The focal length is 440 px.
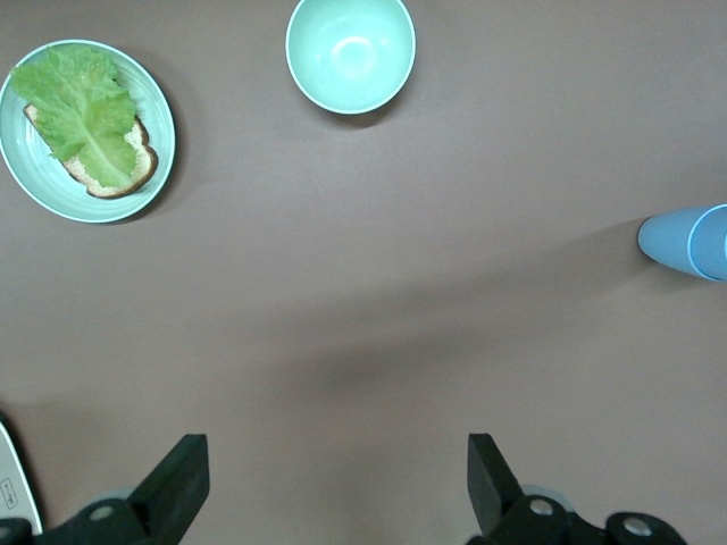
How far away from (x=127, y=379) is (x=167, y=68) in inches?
15.20

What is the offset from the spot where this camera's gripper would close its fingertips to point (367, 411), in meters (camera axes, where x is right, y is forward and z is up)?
(0.011, 0.409, -0.113)

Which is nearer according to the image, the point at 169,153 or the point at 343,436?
the point at 169,153

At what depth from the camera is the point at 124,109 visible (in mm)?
488

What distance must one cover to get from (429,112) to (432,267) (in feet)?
0.594

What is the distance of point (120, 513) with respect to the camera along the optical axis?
0.341 feet

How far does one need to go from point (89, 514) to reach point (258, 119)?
1.561ft

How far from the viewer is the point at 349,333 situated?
1.819 ft

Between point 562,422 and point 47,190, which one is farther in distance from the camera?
point 562,422

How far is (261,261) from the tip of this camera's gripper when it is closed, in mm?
401

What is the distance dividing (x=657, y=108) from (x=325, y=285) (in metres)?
0.442

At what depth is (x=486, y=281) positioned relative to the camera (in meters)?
0.543

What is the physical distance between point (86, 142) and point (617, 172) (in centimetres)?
60.9

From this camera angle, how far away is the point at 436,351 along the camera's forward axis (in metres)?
0.559

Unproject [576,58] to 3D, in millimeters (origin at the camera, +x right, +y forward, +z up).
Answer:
(239, 497, 250)

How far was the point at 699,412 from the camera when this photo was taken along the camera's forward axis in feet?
1.883

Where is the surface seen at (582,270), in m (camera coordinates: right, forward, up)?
(0.265, 0.541, 0.008)

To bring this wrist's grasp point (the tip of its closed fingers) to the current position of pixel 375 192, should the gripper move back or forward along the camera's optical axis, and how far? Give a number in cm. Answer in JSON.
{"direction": "forward", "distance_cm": 36.0}

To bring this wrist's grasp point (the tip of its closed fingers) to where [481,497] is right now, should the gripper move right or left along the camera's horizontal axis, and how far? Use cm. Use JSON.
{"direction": "right", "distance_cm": 4.5}

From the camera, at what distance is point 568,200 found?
526 mm

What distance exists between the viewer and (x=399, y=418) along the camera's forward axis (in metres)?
0.575

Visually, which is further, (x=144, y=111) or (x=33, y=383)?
(x=33, y=383)

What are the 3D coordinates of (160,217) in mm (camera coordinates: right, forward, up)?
(-249, 529, 73)

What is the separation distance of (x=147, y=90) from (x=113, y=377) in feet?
1.175

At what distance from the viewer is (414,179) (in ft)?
1.711
